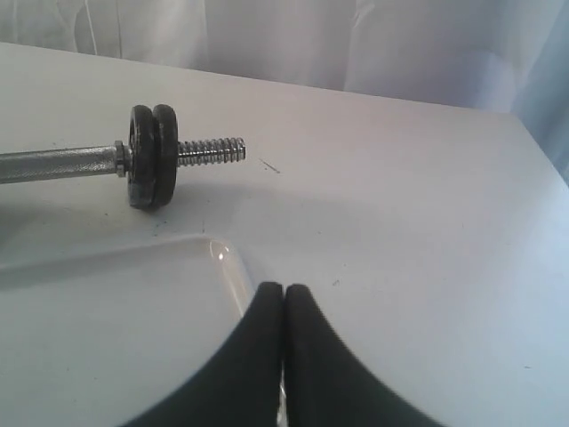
From the lens, the spot at column 516, row 159 is about 512mm away.
Between the spot at column 557, row 175 and the spot at column 556, row 71, the one lying at greater depth is the spot at column 556, row 71.
The distance between the lens and the spot at column 77, row 382 is 263mm.
The photo places the spot at column 277, row 197 at a depth of 425mm.
From the lens, the spot at column 301, row 77 is about 699mm away.
The 3D distance between the spot at column 516, row 159 and the spot at column 77, row 382 comes to 488mm.
The spot at column 312, row 25 is at a depth of 654mm.
